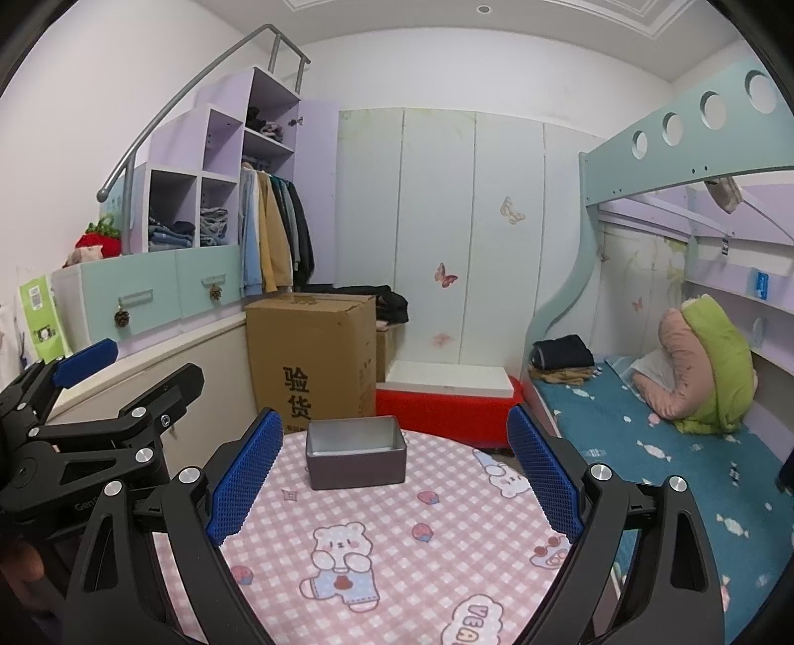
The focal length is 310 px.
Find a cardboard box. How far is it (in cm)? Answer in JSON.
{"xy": [387, 339], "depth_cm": 150.7}
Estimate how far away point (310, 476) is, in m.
0.394
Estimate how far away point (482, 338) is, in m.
1.687
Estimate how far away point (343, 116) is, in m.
1.480
